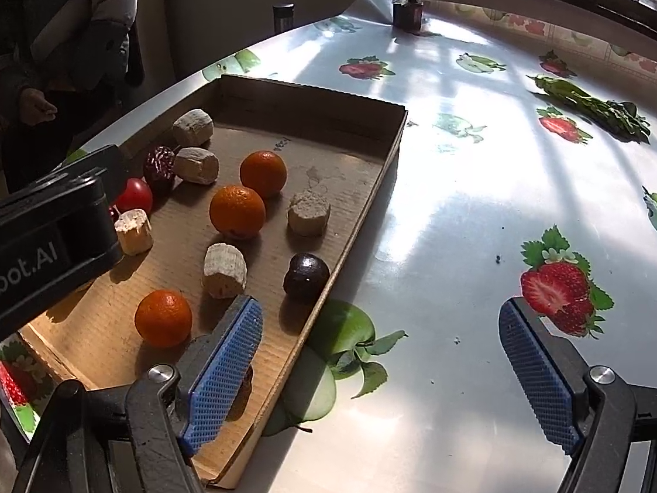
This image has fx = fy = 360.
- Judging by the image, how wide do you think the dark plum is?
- approximately 0.021 m
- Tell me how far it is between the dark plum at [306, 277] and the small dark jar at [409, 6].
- approximately 0.587 m
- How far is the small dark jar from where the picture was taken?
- approximately 0.597 m
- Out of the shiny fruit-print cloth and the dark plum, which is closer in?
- the dark plum
